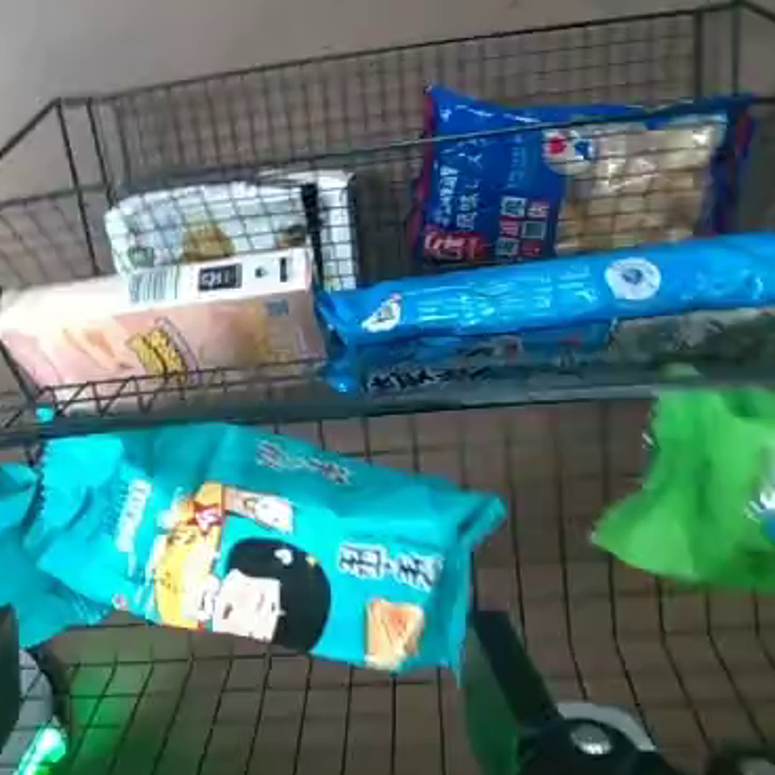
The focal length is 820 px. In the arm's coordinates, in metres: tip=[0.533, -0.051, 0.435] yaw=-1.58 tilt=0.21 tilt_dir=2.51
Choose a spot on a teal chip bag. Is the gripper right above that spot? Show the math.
Teal chip bag: at (201, 527)
Where the gripper would land: (281, 502)
Gap right in the picture ≈ -0.021 m
Gap up in the picture ≈ -0.007 m
Picture right, in the arm's axes = (cos(yaw), sin(yaw)) = (cos(-1.58), sin(-1.58)) = (-0.009, -1.000)
Picture up, in the arm's axes = (-sin(yaw), cos(yaw)) = (1.000, -0.009)
Move = gap right * picture right + gap up * picture up = -0.021 * (-0.009, -1.000) + (-0.007) * (1.000, -0.009) = (-0.007, 0.021) m
Target = tip + move = (0.533, -0.051) + (-0.007, 0.021) = (0.526, -0.030) m
Distance to move = sqrt((-0.007)^2 + 0.021^2) = 0.022 m
Lined up (within 0.02 m)? 0.022 >= 0.02, so no
